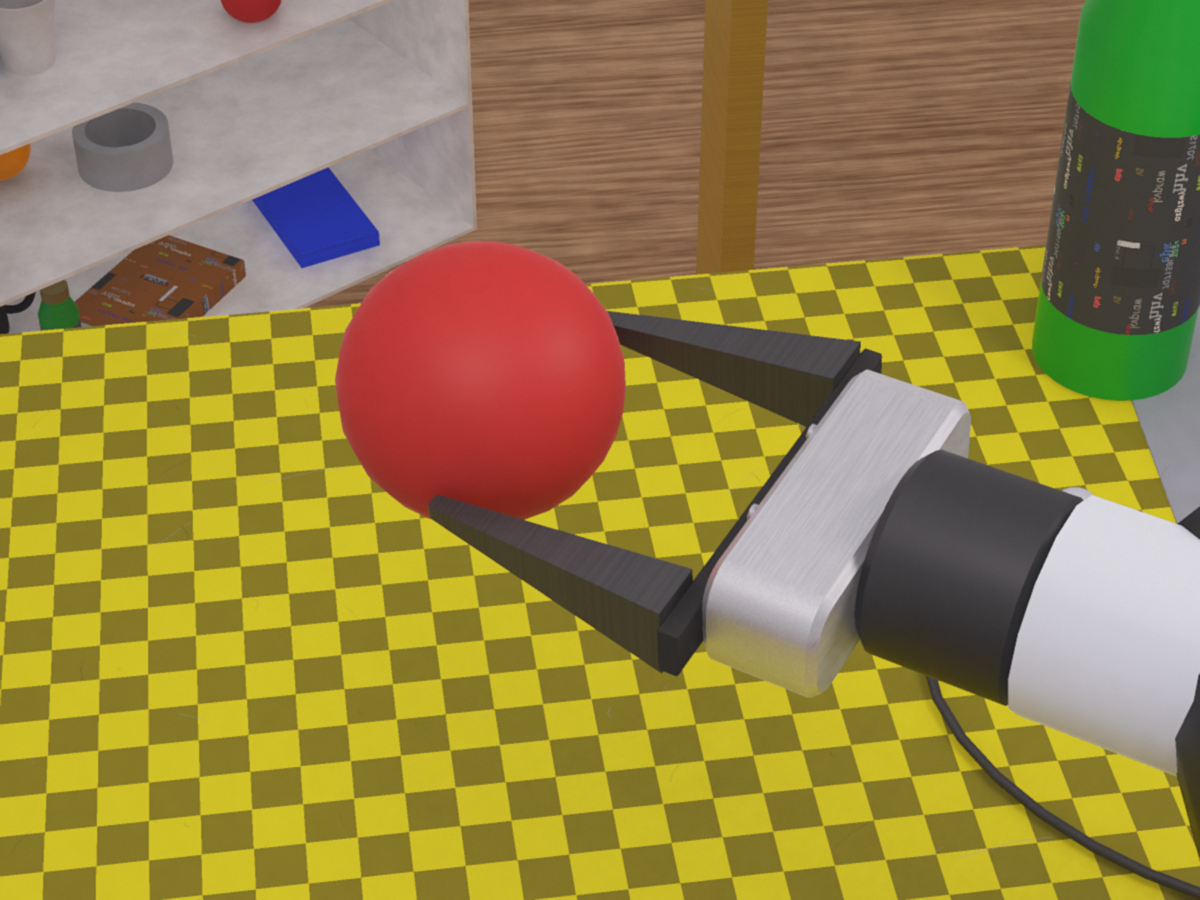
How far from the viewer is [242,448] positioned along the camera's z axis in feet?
3.734

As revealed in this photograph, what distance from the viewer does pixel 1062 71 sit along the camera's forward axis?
10.209ft

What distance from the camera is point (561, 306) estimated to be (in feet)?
2.153

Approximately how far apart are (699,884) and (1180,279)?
0.384 metres

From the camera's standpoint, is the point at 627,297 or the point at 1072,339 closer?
the point at 1072,339

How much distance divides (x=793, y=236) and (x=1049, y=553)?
2262 mm

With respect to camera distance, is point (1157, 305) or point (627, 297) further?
point (627, 297)

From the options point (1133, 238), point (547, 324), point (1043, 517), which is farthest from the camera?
point (1133, 238)

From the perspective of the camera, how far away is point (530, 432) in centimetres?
64.6

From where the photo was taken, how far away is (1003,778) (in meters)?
0.975

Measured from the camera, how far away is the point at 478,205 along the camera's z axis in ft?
9.455

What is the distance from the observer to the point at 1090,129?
3.554 feet

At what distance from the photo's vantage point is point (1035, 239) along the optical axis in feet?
9.289

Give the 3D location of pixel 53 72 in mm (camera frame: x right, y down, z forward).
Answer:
(-554, -383, 2458)

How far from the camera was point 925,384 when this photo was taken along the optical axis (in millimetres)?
1175

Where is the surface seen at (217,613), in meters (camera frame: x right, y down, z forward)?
(-0.166, 0.071, 1.054)

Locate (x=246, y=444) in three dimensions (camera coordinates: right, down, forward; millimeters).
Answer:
(-166, -3, 1140)

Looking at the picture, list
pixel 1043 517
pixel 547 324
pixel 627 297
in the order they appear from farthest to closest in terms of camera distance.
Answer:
pixel 627 297 → pixel 547 324 → pixel 1043 517

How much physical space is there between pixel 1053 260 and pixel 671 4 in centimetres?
215.7

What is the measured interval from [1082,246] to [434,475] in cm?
54.8

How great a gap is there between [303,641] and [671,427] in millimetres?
216

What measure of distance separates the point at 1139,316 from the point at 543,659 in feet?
1.081
